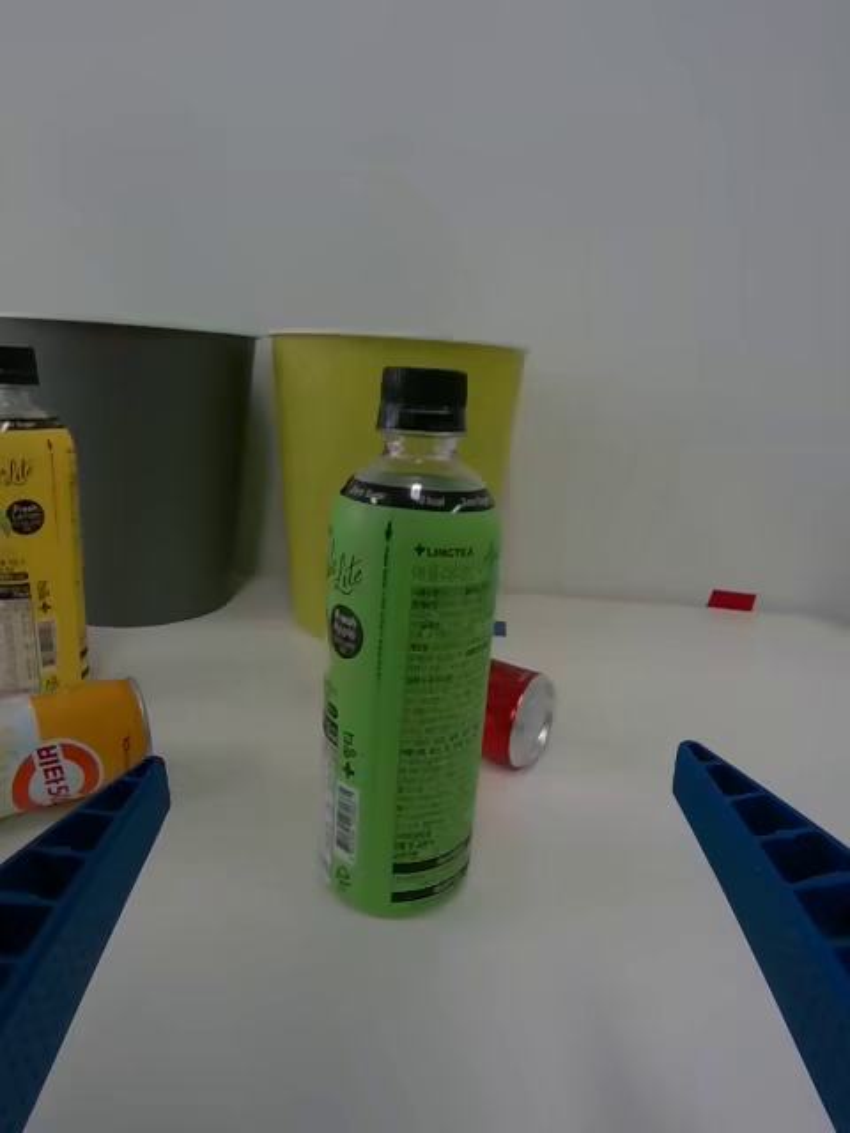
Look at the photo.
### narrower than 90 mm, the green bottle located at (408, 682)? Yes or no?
yes

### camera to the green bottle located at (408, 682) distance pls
238 mm

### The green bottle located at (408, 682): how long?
205 mm

